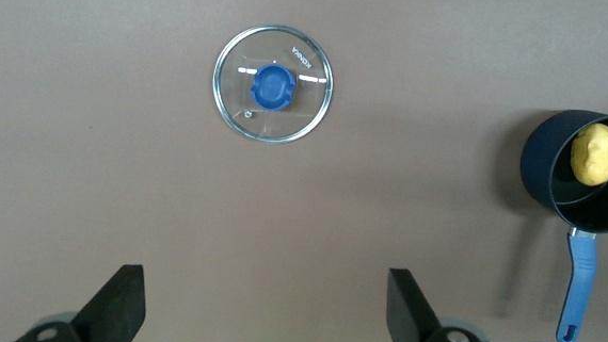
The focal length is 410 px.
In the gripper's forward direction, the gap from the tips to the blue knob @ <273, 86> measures 0.389 m.
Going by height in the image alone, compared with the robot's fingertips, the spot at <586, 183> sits higher.
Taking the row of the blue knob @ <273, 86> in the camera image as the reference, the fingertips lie below it.
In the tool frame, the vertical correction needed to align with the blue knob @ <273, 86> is 0.094 m up.
